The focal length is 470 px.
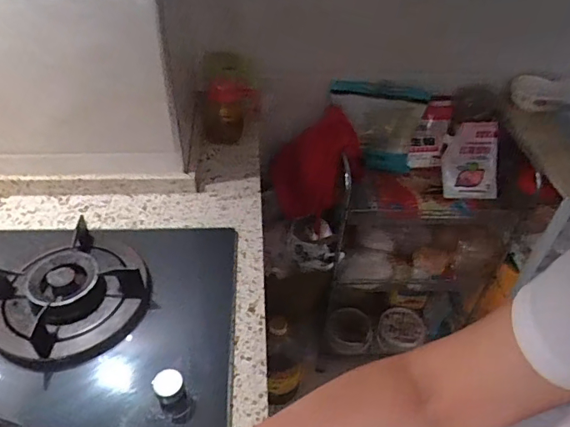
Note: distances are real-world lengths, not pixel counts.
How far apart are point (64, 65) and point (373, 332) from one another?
1.161m

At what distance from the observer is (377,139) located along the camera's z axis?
3.999 ft

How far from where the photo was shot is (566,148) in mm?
1044

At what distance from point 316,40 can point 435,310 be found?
101.1cm

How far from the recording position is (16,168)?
2.966 feet

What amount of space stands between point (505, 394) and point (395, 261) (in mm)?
1011

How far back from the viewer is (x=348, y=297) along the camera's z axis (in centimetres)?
155.6

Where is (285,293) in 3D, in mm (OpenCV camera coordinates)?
(1, 197, 1148)

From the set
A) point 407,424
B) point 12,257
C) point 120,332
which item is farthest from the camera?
point 12,257

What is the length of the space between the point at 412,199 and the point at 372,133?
0.655 ft

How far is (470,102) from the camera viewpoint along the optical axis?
1179 millimetres

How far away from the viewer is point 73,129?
0.867 metres

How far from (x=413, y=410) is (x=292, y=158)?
87.7cm

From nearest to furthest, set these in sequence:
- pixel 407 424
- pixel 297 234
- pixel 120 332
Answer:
1. pixel 407 424
2. pixel 120 332
3. pixel 297 234

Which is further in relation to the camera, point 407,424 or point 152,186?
point 152,186

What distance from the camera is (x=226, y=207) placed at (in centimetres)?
94.0

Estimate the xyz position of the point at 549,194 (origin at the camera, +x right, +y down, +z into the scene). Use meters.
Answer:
(0.627, -0.044, 1.111)

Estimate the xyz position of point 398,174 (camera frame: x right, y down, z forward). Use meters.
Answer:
(0.299, -0.102, 1.232)

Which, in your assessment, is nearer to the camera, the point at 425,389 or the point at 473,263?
the point at 425,389

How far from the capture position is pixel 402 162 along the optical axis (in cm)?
125.0

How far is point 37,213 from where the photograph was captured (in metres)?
0.904

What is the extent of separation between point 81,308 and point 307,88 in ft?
2.785

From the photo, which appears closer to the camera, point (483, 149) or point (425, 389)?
point (425, 389)
